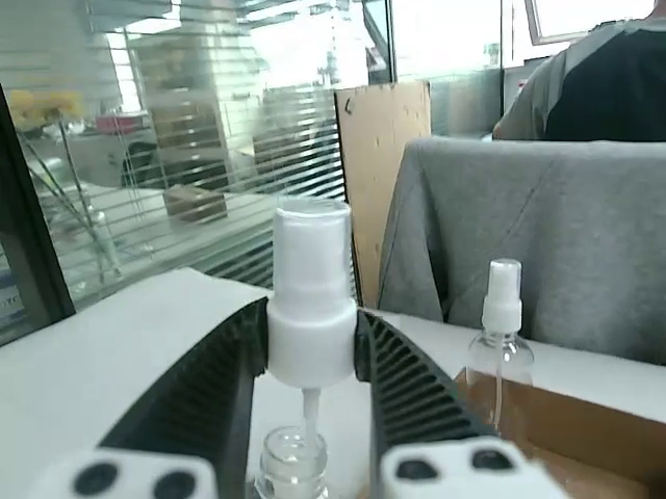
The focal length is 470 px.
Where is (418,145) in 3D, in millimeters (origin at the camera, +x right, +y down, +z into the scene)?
(83, -112, 500)

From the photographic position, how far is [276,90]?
3.188ft

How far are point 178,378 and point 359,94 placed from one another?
3.041 feet

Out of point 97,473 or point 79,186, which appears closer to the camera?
point 97,473

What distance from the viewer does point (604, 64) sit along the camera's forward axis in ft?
1.90

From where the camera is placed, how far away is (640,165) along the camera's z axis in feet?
1.27

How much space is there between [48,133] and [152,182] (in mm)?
171

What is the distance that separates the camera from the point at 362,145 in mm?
988

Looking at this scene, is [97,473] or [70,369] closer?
[97,473]

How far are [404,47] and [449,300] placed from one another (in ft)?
3.09

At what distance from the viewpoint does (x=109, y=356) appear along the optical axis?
1.725ft

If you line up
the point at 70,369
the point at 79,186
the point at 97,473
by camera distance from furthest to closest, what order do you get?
the point at 79,186, the point at 70,369, the point at 97,473

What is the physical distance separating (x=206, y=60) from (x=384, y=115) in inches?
15.31

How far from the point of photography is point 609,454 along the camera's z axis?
30.5 centimetres

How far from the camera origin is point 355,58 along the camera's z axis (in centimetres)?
113.0

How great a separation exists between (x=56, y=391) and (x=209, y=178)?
49.8 cm

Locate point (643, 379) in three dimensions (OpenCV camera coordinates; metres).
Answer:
(0.266, 0.114, 0.413)

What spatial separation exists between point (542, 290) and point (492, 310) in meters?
0.21

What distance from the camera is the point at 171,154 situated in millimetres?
823

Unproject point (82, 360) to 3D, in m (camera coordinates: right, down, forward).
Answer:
(-0.288, 0.123, 0.526)

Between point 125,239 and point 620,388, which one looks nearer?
point 620,388

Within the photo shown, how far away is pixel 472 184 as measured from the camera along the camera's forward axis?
47.2cm

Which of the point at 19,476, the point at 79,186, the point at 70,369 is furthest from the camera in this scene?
the point at 79,186
